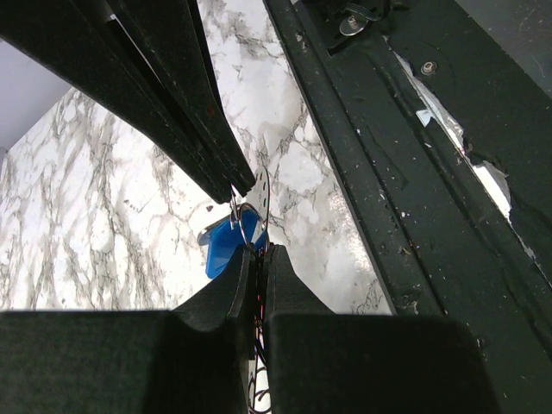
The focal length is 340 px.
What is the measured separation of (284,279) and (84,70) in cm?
7.5

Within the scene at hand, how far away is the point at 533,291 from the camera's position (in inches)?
7.91

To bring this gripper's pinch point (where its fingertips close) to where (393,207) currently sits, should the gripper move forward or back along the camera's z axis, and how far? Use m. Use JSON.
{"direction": "forward", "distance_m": 0.117}

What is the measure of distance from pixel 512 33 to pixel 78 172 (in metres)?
0.598

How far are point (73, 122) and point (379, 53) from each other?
577mm

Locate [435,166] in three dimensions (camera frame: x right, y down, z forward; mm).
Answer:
(119, -34, 256)

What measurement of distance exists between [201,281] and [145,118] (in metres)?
0.269

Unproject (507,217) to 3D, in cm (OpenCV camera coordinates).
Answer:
(14.9, 0.4, 21.8)

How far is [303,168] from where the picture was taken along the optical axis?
31.8 centimetres

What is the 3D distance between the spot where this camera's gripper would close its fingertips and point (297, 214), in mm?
159

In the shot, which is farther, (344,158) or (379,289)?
(344,158)

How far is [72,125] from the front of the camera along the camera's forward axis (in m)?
0.628

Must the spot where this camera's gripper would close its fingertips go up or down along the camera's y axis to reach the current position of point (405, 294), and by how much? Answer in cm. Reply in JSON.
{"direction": "down", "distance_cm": 4.1}

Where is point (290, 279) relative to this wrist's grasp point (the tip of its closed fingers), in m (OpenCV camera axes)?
(0.010, 0.002, -0.047)

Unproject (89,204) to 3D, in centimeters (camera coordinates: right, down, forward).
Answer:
(-28.6, -1.0, 50.7)

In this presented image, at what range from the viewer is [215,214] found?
360 millimetres

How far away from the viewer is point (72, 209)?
1.748 feet

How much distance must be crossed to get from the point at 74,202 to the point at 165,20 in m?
0.543

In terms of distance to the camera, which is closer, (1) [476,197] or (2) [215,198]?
(2) [215,198]

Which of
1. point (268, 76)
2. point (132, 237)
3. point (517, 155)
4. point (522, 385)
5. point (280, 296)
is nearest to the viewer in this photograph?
point (280, 296)

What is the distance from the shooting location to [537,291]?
0.654 ft

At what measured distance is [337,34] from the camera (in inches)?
13.36

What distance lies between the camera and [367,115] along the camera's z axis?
0.988 ft

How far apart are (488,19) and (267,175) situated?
222mm

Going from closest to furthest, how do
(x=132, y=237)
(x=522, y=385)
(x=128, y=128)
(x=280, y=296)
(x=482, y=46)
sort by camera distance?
(x=280, y=296)
(x=522, y=385)
(x=482, y=46)
(x=132, y=237)
(x=128, y=128)

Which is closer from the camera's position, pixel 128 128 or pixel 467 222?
pixel 467 222

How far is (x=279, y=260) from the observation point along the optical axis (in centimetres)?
12.2
